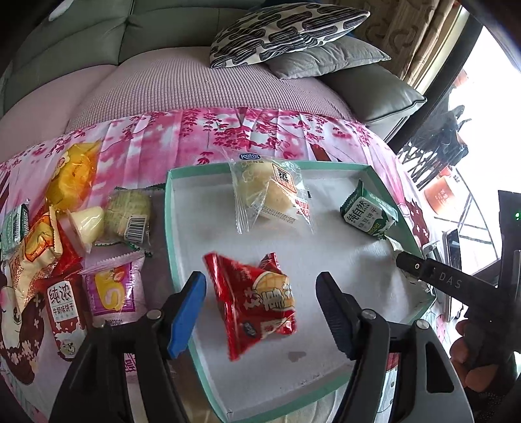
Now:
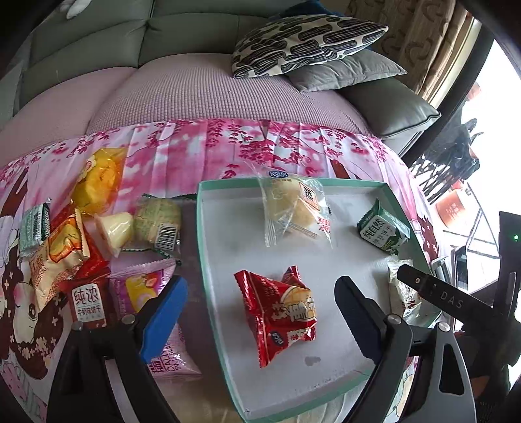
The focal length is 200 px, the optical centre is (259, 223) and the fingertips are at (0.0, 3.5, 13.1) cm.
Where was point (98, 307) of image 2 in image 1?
[71, 305]
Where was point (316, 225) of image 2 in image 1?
[293, 208]
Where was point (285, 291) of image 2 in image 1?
[258, 276]
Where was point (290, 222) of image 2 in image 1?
[263, 206]
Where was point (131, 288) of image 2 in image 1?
[99, 283]
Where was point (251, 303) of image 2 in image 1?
[221, 289]
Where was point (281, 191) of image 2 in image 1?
[252, 173]
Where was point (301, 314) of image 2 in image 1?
[276, 303]
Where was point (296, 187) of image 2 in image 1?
[269, 169]
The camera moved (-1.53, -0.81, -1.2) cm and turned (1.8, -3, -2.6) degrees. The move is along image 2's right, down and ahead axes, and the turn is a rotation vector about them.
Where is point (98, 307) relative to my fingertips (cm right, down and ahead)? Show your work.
Same point in image 1: (71, 305)
Lens distortion: too large to triangulate
Depth by eye ≈ 11.3 cm
Right of the camera ≈ -13.2 cm
Down from the camera ≈ 6.8 cm
From the fingertips = (right, down, depth) - fingertips = (-13.2, 6.8, 11.3) - (0.0, 3.5, 13.1) = (-13.2, 3.3, -1.8) cm
Between the fingers? no
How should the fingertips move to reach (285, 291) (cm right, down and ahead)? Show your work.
Same point in image 1: (258, 276)
Lens distortion: too large to triangulate
Depth by eye ≈ 13.2 cm
Right of the camera ≈ 1.8 cm
Down from the camera ≈ 4.7 cm
From the fingertips = (right, down, depth) - fingertips = (1.8, 4.7, 13.2) - (0.0, 3.5, 13.1) = (1.8, 1.2, 0.1) cm
Between the fingers? maybe
